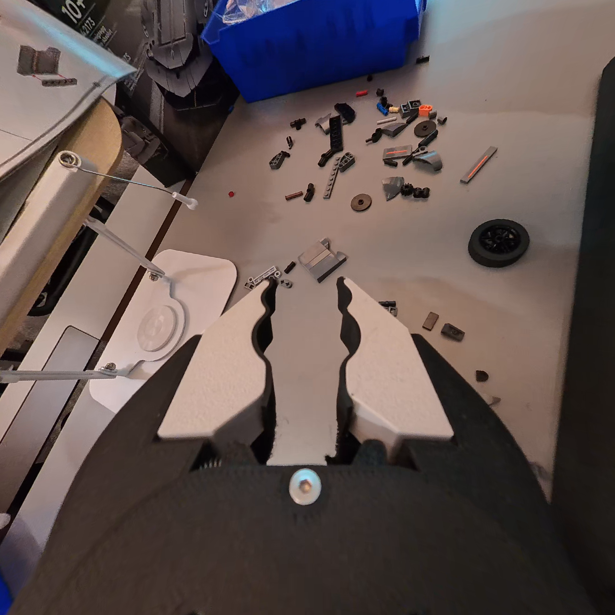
Question: How far is the dark set box near (173, 66) away from the black wheel near (498, 242)? Measure in cm. Round it. Just the number.
Answer: 48

Question: How far is the spot at (180, 74) away from the blue bin near (316, 43)? Measure in cm. Round it. Just the number.
Answer: 20

Question: How far is the spot at (236, 414) away from the spot at (135, 366)? Measure in cm. Round it. Just the number.
Answer: 34

Question: How far is the spot at (319, 325) away from the spot at (349, 490)? Measure in cm. Round it. Just the number.
Answer: 22

Question: How far is the spot at (459, 196) away from the spot at (321, 287)? Measure in cm. Round it. Just the number.
Answer: 17

